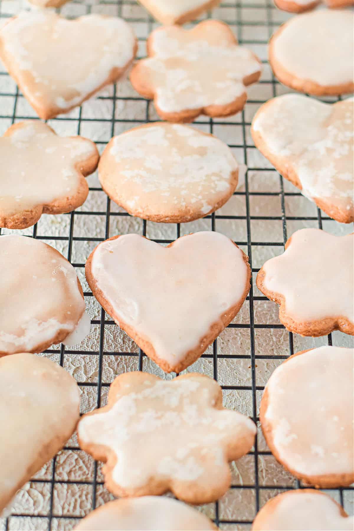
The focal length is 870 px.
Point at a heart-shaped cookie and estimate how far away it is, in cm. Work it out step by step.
Pixel: (170, 292)
Opposite edges: (88, 282), (243, 300)
Apparent span = √((243 − 88)² + (300 − 282)²) = 156 px
Actual span ≈ 6.7 cm
Distance = focal length × actual span / apparent span = 870 × 6.7 / 156 = 37.4 cm
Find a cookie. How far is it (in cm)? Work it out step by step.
Pixel: (166, 436)
Opposite edges: (77, 428), (251, 446)
Apparent span = √((251 − 77)² + (446 − 428)²) = 175 px
Actual span ≈ 6.9 cm
Distance = focal length × actual span / apparent span = 870 × 6.9 / 175 = 34.3 cm
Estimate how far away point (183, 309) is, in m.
0.369
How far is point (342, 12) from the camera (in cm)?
46.4
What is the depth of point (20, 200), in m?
0.390
